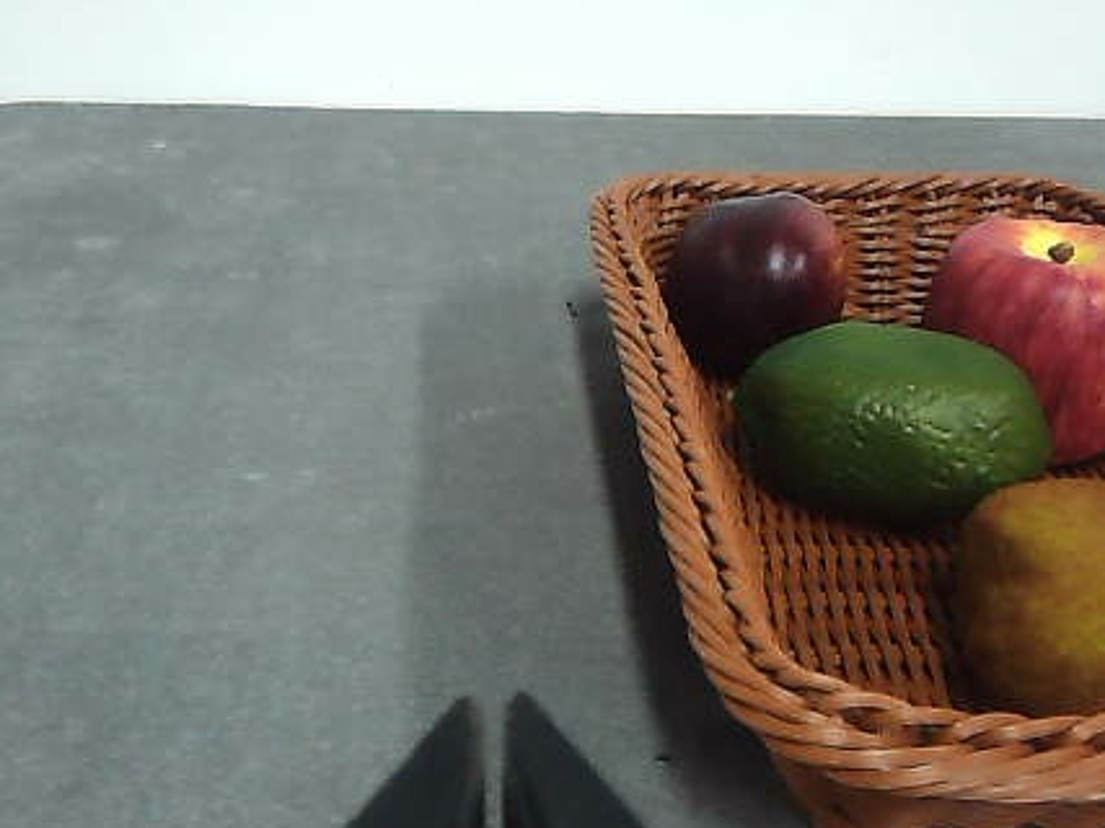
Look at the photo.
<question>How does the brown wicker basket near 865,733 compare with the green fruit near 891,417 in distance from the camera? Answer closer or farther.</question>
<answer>closer</answer>
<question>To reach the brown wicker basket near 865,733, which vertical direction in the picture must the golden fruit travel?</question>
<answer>down</answer>
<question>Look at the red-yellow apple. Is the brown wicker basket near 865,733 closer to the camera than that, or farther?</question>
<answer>closer</answer>
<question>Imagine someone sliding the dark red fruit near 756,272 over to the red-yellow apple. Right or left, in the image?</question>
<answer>right</answer>
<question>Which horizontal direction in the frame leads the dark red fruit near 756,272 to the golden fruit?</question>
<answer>right</answer>
